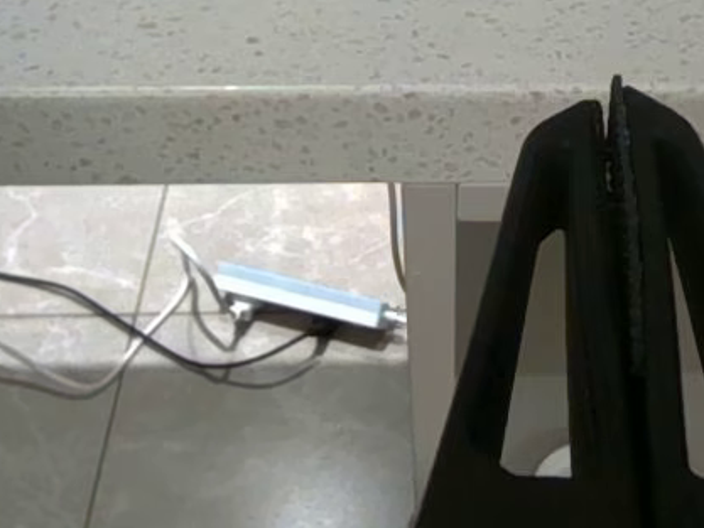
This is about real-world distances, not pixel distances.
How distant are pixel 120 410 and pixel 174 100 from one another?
3.369 feet

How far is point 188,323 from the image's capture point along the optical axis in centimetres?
138.5

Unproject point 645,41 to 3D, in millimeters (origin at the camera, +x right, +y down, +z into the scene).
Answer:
(91, -69, 326)

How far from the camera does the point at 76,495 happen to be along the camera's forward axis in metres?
1.254

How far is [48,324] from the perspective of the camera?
54.98 inches

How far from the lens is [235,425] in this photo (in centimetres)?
129.0

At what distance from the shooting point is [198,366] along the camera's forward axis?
1340mm

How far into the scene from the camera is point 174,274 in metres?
1.430

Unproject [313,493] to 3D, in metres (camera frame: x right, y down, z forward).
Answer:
(-0.038, 0.250, 1.232)

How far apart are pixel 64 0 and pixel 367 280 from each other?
107.0 centimetres

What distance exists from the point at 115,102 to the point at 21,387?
107.1cm

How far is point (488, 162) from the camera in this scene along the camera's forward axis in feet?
1.102

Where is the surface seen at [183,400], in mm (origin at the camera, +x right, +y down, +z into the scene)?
(-190, 157, 1317)

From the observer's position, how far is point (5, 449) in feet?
4.237

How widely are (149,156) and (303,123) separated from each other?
0.159 feet

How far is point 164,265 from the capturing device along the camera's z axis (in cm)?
144.1
